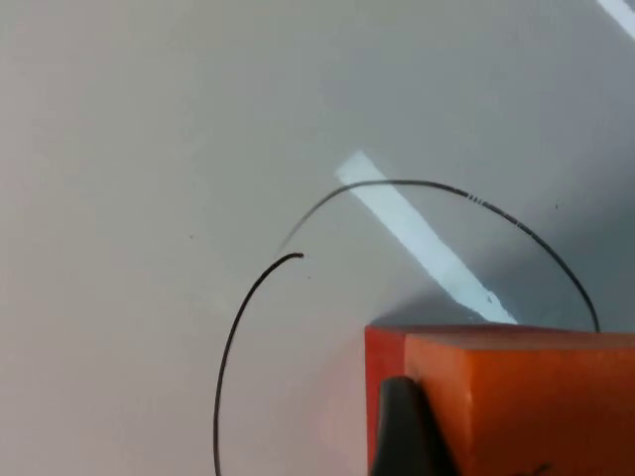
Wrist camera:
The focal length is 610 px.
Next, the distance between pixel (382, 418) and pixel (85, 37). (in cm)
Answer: My estimate is 15.1cm.
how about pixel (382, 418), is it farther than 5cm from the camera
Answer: Yes
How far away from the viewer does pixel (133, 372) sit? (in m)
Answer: Its depth is about 0.180m.
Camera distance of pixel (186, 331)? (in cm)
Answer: Approximately 18.2cm.
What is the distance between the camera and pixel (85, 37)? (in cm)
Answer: About 18.6cm from the camera.
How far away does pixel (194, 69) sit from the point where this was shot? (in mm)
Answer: I'd estimate 189mm.
